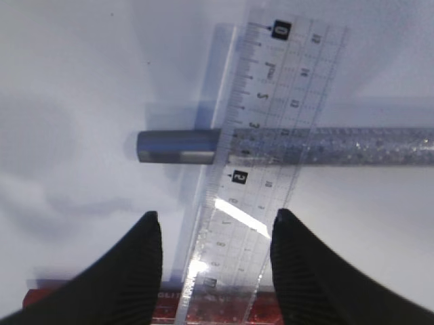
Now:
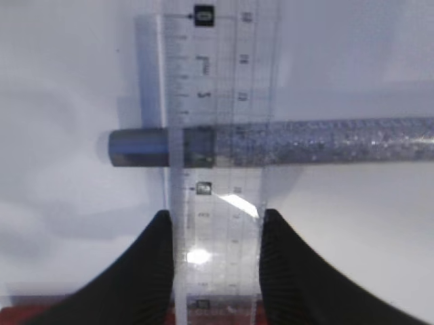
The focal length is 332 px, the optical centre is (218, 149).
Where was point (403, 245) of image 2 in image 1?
[398, 247]
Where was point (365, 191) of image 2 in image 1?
[364, 196]
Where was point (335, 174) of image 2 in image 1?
[336, 178]
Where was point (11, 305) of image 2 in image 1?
[36, 287]
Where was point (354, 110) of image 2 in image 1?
[355, 122]
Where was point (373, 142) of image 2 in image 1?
[370, 150]
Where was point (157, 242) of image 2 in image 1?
on the gripper
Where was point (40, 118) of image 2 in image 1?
[79, 118]
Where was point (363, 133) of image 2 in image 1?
[361, 142]
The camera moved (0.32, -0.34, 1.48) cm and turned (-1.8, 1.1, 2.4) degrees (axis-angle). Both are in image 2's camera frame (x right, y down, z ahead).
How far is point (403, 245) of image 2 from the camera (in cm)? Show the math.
Same point in image 1: (398, 247)
Lens distortion: small
Without the rotation = (398, 247) rotated by (1.8, -1.1, -2.4) degrees = (392, 228)
Disparity in y = 228 - 245 = -17 px
Pixels from centre = 228 - 149 = 79 px
Depth = (focal length * move down - pixels from centre * move ahead) / disparity = (332 * (-0.34) - 79 * 1.48) / (-17) = (-112.88 - 116.92) / (-17) = -229.8 / (-17) = 13.5 cm
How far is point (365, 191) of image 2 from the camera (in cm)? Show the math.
Same point in image 1: (364, 196)
Lens distortion: small
Without the rotation = (364, 196) rotated by (1.8, -1.1, -2.4) degrees = (358, 179)
Disparity in y = 179 - 191 = -12 px
Pixels from centre = 179 - 149 = 30 px
Depth = (focal length * move down - pixels from centre * move ahead) / disparity = (332 * (-0.34) - 30 * 1.48) / (-12) = (-112.88 - 44.4) / (-12) = -157.28 / (-12) = 13.1 cm
